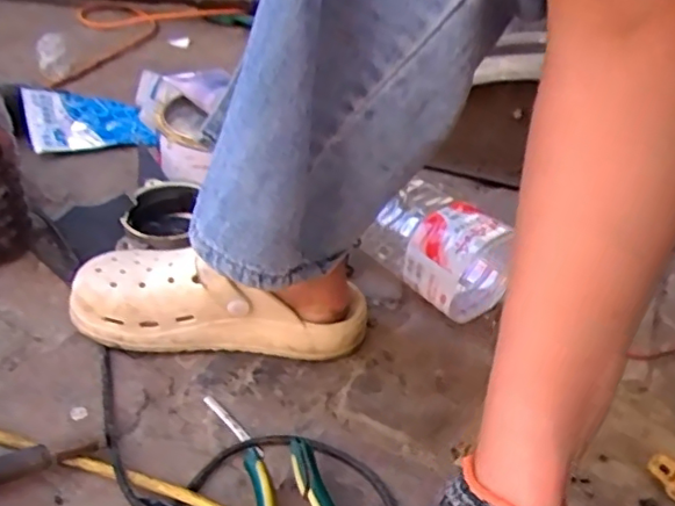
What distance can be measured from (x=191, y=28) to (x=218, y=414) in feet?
3.08

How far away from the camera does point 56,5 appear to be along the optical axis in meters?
1.29

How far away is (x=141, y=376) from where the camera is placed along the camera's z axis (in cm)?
53.1

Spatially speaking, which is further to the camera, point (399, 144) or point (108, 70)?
point (108, 70)

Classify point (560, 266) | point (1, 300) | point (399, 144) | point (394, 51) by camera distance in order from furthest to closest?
1. point (1, 300)
2. point (399, 144)
3. point (394, 51)
4. point (560, 266)

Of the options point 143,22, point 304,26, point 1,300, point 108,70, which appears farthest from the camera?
point 143,22

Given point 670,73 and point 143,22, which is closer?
point 670,73

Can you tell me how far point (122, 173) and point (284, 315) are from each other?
1.183 ft

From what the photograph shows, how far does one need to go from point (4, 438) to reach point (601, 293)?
0.42 meters

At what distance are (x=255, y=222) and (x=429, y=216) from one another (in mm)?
261

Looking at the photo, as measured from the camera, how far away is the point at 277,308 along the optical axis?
53.8 cm

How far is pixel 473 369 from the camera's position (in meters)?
0.58

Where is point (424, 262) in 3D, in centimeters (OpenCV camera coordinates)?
(8.0, 1.0, 60.3)

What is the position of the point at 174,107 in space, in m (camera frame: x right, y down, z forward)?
(-0.182, -0.162, 0.728)

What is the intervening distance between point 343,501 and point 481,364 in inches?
7.62

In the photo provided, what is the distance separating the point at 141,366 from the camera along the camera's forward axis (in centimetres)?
54.2

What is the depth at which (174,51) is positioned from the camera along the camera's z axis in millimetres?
1214

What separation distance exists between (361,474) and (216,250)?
203 millimetres

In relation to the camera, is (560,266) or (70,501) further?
(70,501)

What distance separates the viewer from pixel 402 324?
0.63m

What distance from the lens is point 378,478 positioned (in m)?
0.47

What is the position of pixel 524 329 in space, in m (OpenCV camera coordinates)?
(0.082, 0.034, 0.287)

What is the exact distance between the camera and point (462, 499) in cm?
26.8
